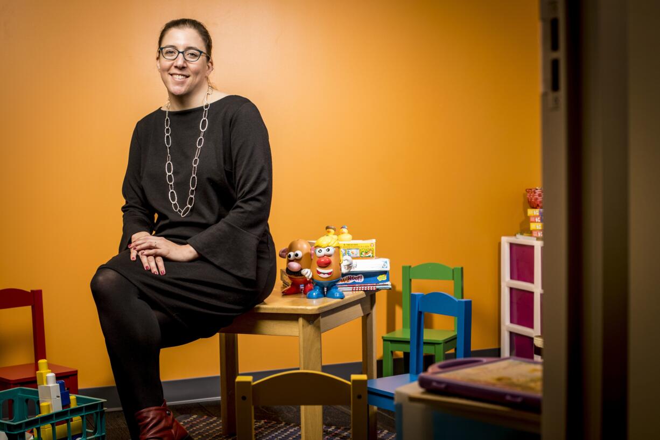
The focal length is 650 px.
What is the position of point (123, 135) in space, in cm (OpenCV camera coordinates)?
(-94, -38, 294)

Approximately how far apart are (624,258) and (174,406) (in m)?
2.65

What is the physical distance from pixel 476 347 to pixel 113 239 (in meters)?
2.06

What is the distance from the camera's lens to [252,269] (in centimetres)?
203

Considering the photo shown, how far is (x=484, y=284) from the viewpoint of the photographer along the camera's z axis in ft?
12.1

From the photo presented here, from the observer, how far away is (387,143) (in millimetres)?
3414

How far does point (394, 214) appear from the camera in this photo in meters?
3.45

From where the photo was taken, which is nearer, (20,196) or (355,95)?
(20,196)

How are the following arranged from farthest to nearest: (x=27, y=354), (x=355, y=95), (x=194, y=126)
1. (x=355, y=95)
2. (x=27, y=354)
3. (x=194, y=126)

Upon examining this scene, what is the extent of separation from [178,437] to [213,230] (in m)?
0.61

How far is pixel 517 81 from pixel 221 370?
2.35 meters

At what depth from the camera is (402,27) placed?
11.3 ft

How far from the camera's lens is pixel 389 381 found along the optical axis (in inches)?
84.6

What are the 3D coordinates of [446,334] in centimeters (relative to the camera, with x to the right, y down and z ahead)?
(55, 55, 309)

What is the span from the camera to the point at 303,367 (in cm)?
206

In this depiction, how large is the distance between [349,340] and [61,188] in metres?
1.59

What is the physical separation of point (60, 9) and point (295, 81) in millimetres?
1103

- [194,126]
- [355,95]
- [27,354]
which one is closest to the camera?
[194,126]

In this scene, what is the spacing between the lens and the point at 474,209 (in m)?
3.64

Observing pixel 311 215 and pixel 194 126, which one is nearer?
pixel 194 126

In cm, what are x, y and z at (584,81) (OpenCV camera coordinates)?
(28, -15, 72)

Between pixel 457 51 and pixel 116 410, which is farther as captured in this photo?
pixel 457 51

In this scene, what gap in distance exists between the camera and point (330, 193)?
10.8 feet
